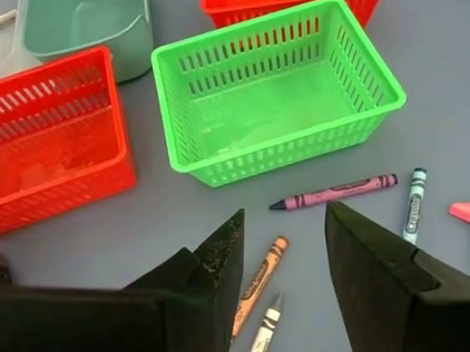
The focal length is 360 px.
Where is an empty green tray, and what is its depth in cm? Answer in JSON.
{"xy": [274, 88], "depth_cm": 30.7}
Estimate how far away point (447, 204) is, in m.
0.243
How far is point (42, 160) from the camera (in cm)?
30.3
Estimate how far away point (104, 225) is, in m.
0.269
